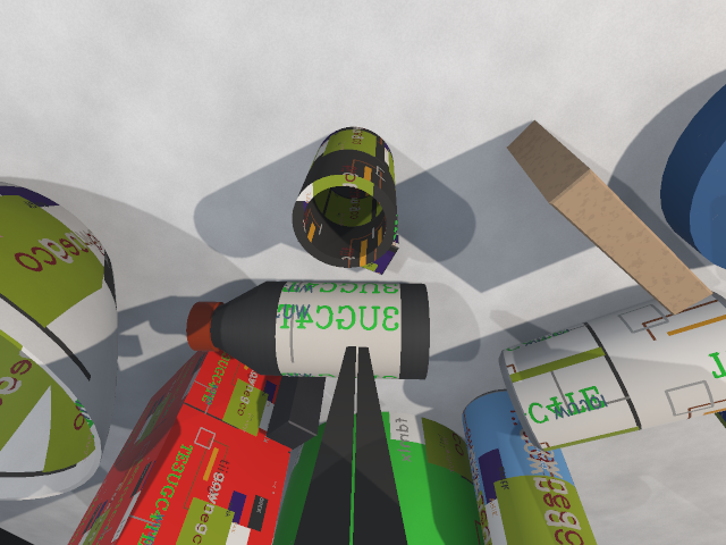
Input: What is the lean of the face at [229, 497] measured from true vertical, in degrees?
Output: 0°
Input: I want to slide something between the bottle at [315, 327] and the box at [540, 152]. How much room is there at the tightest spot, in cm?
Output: 7.8 cm
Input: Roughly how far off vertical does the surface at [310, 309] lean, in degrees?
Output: 23°
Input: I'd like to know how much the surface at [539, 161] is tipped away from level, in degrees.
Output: 90°
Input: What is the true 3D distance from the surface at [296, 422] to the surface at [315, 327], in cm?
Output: 6.9 cm
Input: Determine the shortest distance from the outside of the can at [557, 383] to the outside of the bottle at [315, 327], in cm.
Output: 5.1 cm
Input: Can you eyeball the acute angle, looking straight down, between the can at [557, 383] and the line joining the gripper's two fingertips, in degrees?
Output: 33°
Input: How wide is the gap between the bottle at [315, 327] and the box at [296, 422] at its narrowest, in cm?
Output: 1.3 cm
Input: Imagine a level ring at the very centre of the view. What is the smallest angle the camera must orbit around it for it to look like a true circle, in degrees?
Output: 37°
